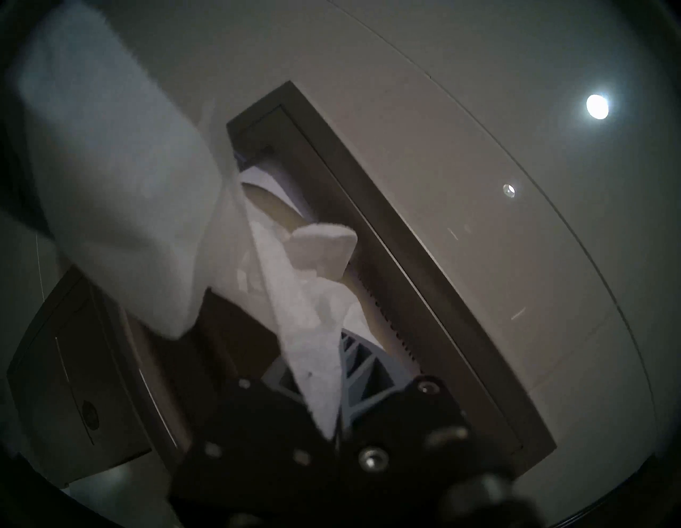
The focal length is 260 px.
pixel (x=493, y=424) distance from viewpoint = 18 centimetres
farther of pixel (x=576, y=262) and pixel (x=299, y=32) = pixel (x=299, y=32)
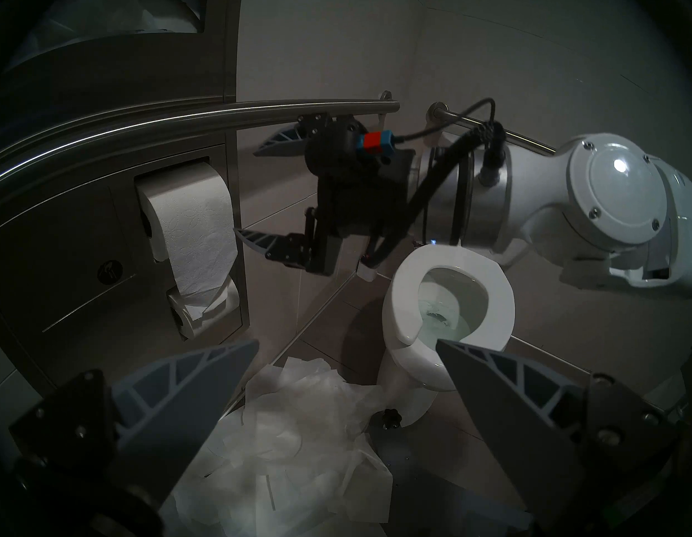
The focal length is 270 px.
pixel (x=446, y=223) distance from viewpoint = 18 centimetres
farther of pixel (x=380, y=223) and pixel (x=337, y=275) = pixel (x=337, y=275)
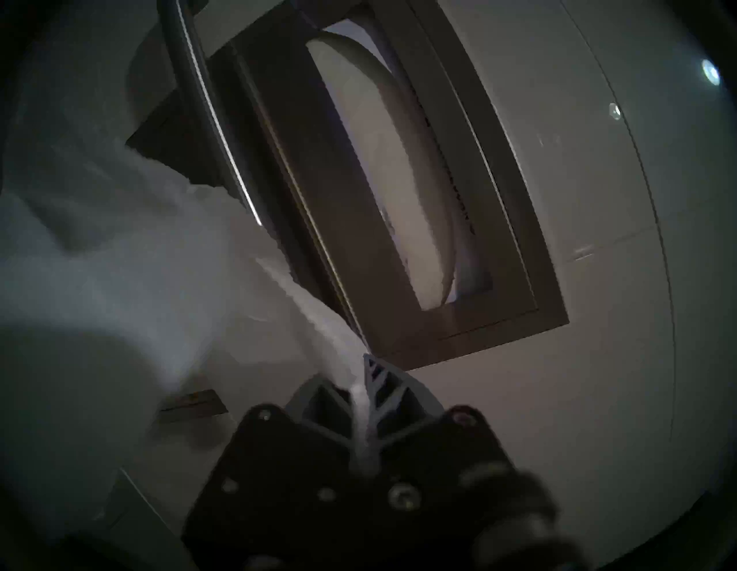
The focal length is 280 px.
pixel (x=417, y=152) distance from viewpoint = 27 centimetres
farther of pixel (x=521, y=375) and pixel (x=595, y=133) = pixel (x=521, y=375)
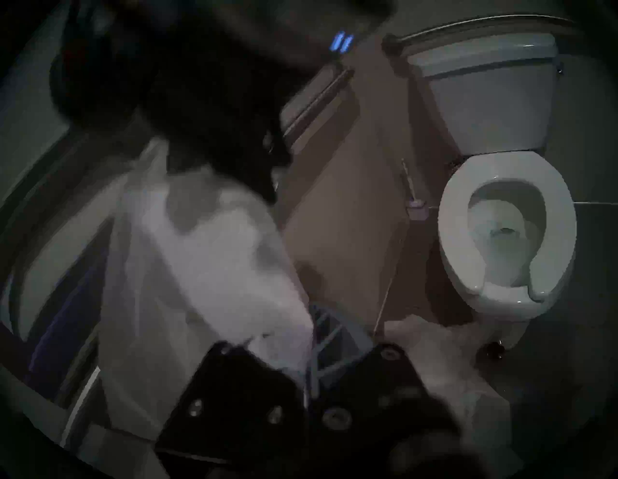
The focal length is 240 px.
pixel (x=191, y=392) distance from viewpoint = 6 centimetres
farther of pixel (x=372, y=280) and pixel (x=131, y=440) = pixel (x=372, y=280)
